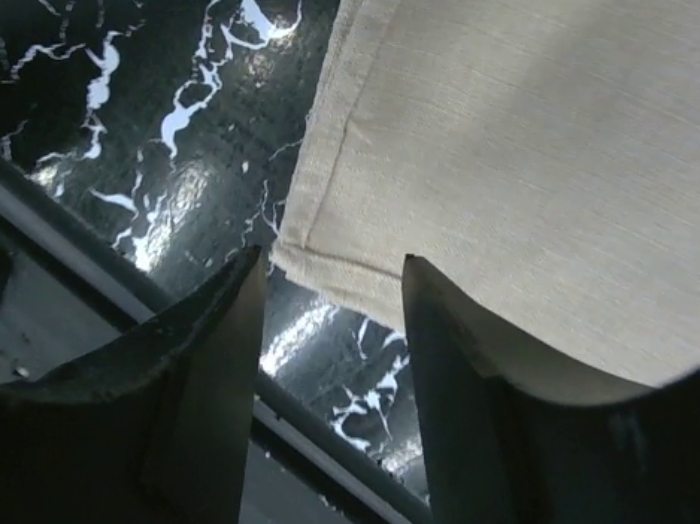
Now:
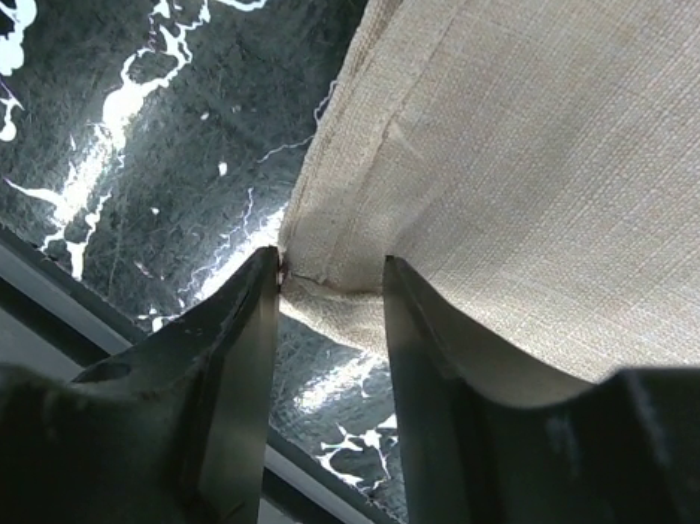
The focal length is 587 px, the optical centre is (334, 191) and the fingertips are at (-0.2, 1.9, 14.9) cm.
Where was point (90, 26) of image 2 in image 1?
[153, 68]
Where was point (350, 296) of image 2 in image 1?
[326, 257]
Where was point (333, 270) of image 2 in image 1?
[313, 237]
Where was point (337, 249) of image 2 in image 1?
[315, 220]
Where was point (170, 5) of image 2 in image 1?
[206, 49]
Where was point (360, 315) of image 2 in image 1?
[335, 274]
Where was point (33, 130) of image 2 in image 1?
[112, 148]
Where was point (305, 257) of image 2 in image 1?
[291, 228]
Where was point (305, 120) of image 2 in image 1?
[299, 124]
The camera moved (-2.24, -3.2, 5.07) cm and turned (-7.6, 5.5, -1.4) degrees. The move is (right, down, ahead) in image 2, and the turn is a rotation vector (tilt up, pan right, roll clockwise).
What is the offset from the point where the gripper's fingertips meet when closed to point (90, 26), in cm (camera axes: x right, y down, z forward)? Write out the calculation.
Same point in image 1: (153, 68)
Lens distortion: small
Without the rotation = (153, 68) rotated by (7.6, -5.5, 1.4) degrees = (85, -28)
Parallax in y = -28 − 26 = -54 px
Pixels from centre = -28 − 191 = -219 px
Depth = (focal length × move down − pixels from centre × move ahead) ÷ parallax = (587 × (-3.2) − (-219) × 5.07) ÷ (-54) = (-1878.4 − (-1110.33)) ÷ (-54) = -768.07 ÷ (-54) = 14.2 cm
Right of the camera = (x − centre x) × depth ÷ focal length = (90 − 334) × 14.2 ÷ 587 = -5.9 cm
Down from the camera = (y − centre y) × depth ÷ focal length = (26 − 191) × 14.2 ÷ 587 = -4.0 cm
From the fingertips = (right, down, depth) − fingertips = (-5.9, -4.0, 14.2) − (-0.2, 1.9, 14.9) = (-5.7, -5.9, -0.7) cm
Between the fingers? no
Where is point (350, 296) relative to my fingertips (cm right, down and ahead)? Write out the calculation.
Same point in image 1: (326, 257)
Lens distortion: small
Without the rotation = (326, 257) rotated by (7.6, -5.5, 1.4) degrees = (269, 178)
Parallax in y = 178 − 296 = -118 px
Pixels from centre = 178 − 191 = -13 px
Depth = (focal length × move down − pixels from centre × move ahead) ÷ parallax = (587 × (-3.2) − (-13) × 5.07) ÷ (-118) = (-1878.4 − (-65.91)) ÷ (-118) = -1812.49 ÷ (-118) = 15.4 cm
Right of the camera = (x − centre x) × depth ÷ focal length = (350 − 334) × 15.4 ÷ 587 = 0.4 cm
Down from the camera = (y − centre y) × depth ÷ focal length = (296 − 191) × 15.4 ÷ 587 = 2.8 cm
From the fingertips = (right, down, depth) − fingertips = (0.4, 2.8, 15.4) − (-0.2, 1.9, 14.9) = (0.6, 0.9, 0.5) cm
Between the fingers? yes
